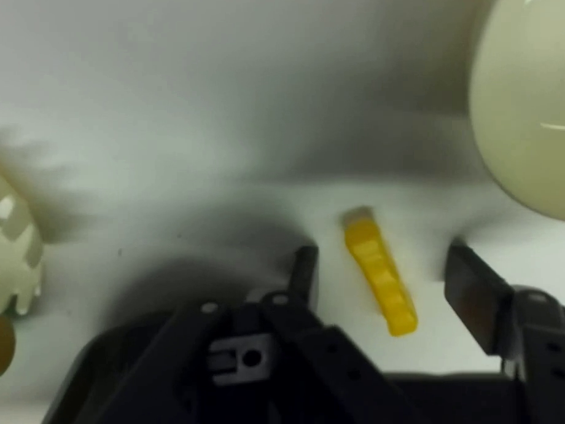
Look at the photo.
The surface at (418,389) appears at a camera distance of 90mm.
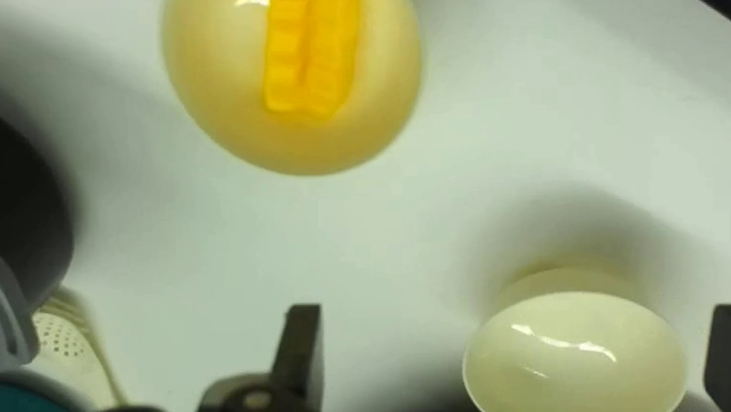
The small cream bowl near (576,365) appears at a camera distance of 299mm.
